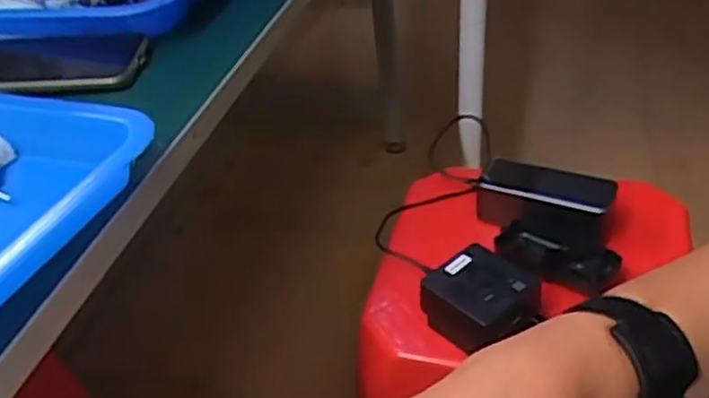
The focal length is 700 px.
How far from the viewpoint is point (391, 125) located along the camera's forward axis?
1.66m

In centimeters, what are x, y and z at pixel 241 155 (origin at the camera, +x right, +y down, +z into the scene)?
(-23.2, -9.0, 144.8)

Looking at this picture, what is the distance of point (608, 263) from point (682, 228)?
123 mm

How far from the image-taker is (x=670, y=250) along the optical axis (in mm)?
688

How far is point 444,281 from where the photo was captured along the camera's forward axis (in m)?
0.60

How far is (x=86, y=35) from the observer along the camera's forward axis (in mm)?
531

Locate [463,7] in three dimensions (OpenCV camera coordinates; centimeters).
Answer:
(15.4, -27.1, 99.4)

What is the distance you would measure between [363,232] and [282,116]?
0.30 meters

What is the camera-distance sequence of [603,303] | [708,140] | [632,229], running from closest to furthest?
[603,303], [632,229], [708,140]

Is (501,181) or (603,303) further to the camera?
(501,181)

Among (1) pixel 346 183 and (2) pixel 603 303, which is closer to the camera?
(2) pixel 603 303

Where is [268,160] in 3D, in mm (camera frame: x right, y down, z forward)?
(-179, -82, 1470)

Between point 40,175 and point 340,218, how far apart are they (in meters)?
1.04

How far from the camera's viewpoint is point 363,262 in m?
1.45

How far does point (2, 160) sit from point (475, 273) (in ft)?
1.21

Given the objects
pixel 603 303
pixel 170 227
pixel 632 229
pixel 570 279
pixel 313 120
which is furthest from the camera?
pixel 313 120

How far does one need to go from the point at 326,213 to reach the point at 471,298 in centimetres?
88.9

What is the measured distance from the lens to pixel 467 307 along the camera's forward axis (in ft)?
1.87

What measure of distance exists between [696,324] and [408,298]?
0.34 m

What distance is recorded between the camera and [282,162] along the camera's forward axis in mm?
1479

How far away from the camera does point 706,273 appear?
356 millimetres

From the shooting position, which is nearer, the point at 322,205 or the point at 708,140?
the point at 322,205

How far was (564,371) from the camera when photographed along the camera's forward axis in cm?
29.3
